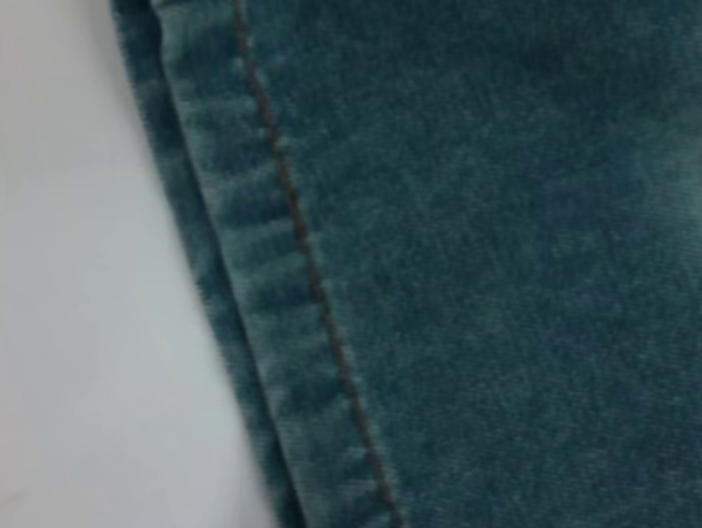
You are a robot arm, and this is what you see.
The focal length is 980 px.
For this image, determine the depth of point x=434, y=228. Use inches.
Around 7.6 inches
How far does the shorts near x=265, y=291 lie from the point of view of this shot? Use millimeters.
Around 192 millimeters
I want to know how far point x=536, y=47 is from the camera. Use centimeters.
Around 19.5 centimeters
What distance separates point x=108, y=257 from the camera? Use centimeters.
Around 19.5 centimeters
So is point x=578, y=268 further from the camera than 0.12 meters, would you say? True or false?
True
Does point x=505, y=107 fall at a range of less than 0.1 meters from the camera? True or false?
False
